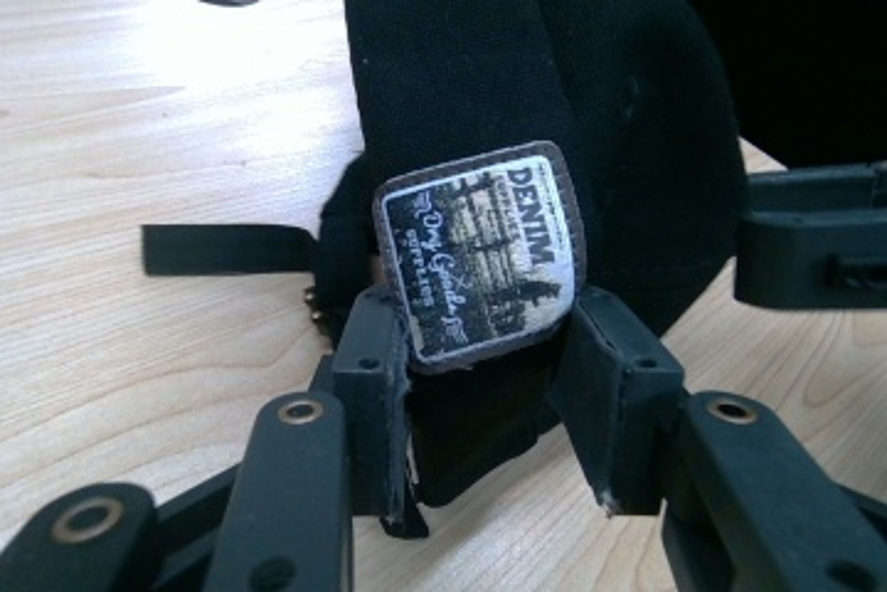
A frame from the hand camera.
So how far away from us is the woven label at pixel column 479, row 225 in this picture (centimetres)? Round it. Approximately 8 cm
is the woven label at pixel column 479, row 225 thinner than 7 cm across Yes
